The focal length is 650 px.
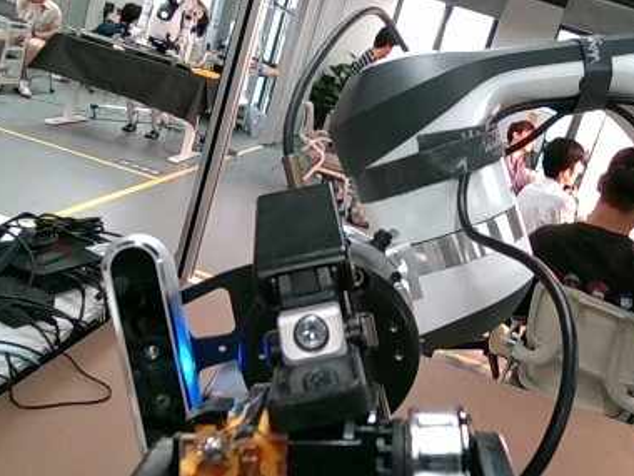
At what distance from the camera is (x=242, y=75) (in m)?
1.306

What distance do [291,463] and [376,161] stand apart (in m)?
0.300

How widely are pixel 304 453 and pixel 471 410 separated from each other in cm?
119.4

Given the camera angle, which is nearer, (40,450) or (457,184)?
(457,184)

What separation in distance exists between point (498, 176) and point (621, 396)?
1.993 meters

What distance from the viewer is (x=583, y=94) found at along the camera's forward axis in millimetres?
416

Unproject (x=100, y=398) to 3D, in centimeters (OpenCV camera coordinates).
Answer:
(-31.0, 23.1, 96.9)

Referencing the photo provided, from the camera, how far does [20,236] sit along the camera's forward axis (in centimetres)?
125.6

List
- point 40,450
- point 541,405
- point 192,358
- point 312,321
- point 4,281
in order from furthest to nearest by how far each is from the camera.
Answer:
point 541,405 > point 4,281 > point 40,450 > point 192,358 > point 312,321

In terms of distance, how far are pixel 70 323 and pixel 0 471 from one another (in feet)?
1.295

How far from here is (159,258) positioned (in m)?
0.256

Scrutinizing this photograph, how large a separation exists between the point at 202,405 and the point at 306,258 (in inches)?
1.82

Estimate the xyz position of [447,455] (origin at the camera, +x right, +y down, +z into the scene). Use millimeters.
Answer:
(28, 46, 137)

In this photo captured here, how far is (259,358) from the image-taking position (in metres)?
0.245

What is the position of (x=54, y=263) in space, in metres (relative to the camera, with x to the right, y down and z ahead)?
(-0.486, 0.045, 1.245)

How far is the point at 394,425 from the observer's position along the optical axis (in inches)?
5.58

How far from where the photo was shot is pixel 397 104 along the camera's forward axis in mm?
409

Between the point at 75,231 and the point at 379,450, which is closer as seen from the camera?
the point at 379,450

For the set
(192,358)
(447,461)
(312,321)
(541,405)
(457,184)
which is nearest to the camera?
(447,461)

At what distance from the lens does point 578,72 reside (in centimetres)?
41.0

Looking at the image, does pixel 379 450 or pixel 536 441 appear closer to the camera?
pixel 379 450

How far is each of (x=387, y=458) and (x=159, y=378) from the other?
14.4 cm

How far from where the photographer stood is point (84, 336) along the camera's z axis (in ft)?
3.802
